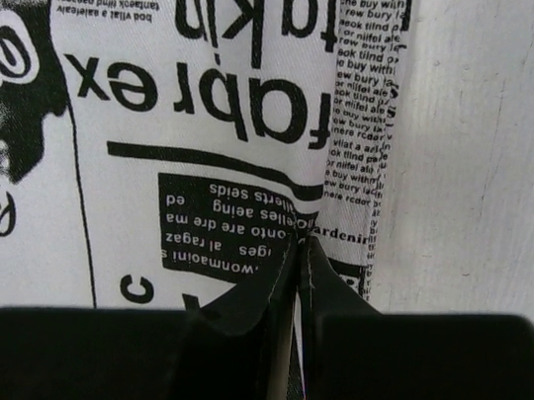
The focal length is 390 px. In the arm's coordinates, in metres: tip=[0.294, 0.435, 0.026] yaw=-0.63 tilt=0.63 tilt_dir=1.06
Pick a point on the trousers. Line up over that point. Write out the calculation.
Trousers: pixel (218, 89)
Where the gripper would land: (300, 245)
Error right in the picture ≈ -0.028 m
Error up in the picture ≈ 0.057 m
Picture right, in the arm's axes = (cos(yaw), sin(yaw)) = (cos(-0.63), sin(-0.63)) = (0.808, -0.589)
Picture up, in the arm's axes = (-sin(yaw), cos(yaw)) = (0.589, 0.808)
Move = error right × picture right + error up × picture up = -0.028 × (0.808, -0.589) + 0.057 × (0.589, 0.808) = (0.011, 0.063) m
New position = tip + move = (0.294, 0.435) + (0.011, 0.063) = (0.305, 0.498) m
Distance to move = √(0.011² + 0.063²) = 0.064 m
Lined up before the move (within 0.02 m)? 0.064 ≥ 0.02, so no
